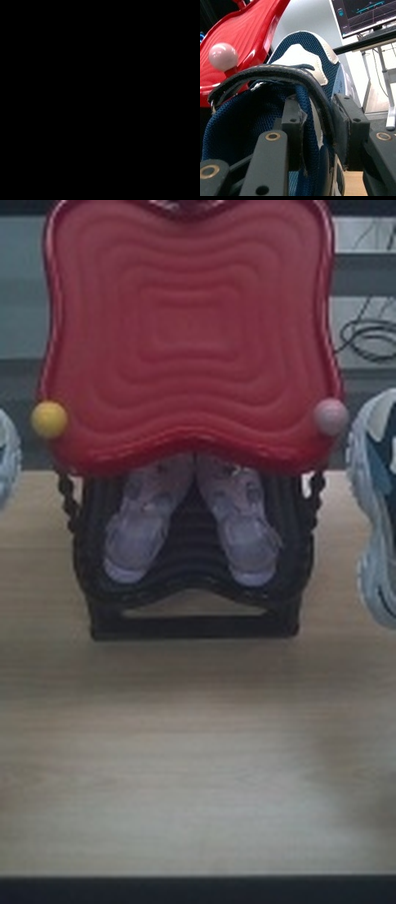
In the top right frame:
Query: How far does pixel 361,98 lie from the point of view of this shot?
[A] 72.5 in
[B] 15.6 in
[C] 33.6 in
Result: A
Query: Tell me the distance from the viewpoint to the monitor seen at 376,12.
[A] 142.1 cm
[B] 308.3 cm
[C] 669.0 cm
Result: A
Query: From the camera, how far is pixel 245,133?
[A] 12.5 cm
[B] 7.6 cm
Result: A
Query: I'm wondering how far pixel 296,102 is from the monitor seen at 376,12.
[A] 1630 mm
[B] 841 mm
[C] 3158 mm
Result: A
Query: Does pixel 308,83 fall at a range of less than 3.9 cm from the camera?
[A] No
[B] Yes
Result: A
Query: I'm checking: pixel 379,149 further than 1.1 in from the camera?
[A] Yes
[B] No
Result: A
